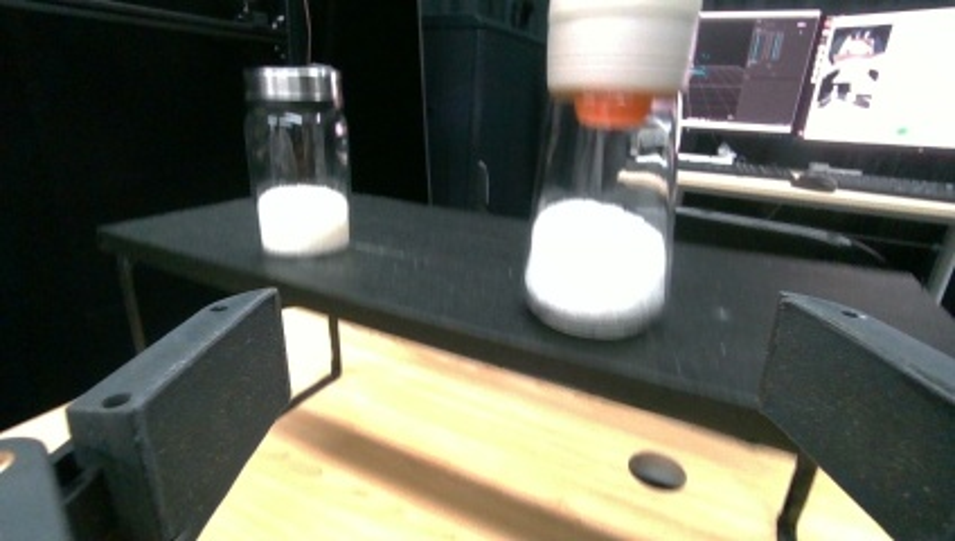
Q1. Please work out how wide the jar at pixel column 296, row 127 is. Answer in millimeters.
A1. 56 mm

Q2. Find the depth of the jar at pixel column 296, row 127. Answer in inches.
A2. 11 in

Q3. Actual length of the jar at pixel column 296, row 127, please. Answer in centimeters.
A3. 11 cm

